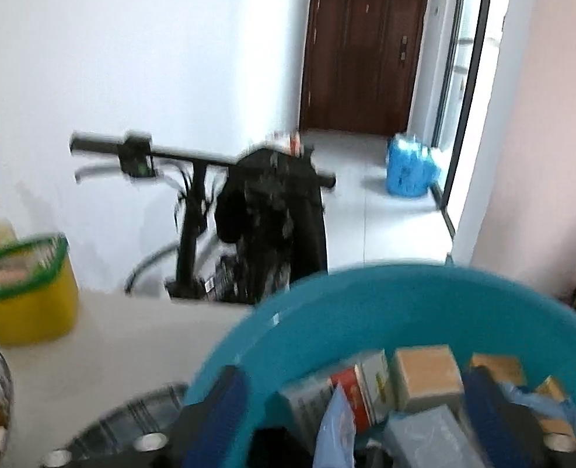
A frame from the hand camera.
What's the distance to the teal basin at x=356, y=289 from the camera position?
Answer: 278 mm
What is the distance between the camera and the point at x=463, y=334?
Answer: 281 mm
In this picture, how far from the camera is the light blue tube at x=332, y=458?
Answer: 165 mm
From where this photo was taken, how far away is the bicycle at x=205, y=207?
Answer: 628 mm
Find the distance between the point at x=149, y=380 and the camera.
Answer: 303 mm
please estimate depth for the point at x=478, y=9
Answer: 1762 mm
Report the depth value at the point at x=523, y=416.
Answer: 68 mm
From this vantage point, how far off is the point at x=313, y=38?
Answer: 3435 mm
